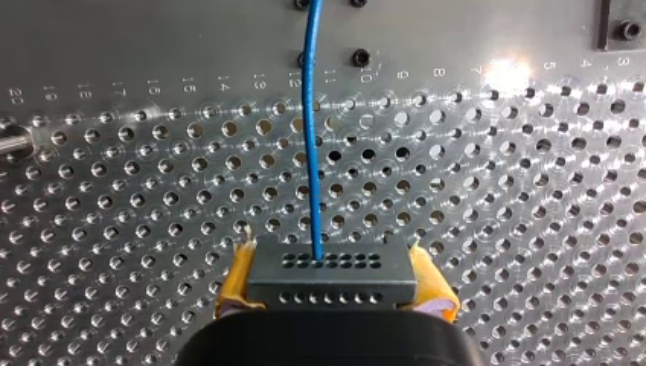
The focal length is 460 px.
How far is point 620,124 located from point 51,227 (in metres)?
0.343

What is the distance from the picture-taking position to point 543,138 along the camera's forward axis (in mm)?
264

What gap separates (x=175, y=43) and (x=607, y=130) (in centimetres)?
24.7

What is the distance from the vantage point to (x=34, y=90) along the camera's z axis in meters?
0.262

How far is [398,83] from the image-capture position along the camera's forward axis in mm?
257

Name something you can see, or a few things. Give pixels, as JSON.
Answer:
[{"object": "blue cable", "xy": [310, 138]}, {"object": "connector", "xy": [331, 276]}]

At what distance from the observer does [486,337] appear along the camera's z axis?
0.301m

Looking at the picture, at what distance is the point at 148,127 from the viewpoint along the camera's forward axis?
0.874 feet

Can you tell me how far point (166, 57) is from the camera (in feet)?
0.838

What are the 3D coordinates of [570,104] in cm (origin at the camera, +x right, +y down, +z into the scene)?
(13.8, -5.1, 25.9)

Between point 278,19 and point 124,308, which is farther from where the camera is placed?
point 124,308

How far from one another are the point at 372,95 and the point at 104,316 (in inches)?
8.73

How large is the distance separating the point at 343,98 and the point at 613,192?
169 millimetres

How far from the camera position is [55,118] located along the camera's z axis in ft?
0.872

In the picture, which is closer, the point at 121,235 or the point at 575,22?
the point at 575,22

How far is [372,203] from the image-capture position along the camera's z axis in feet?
0.908

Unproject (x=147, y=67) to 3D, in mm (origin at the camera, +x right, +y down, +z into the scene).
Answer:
(-99, -71, 257)

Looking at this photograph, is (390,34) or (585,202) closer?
(390,34)
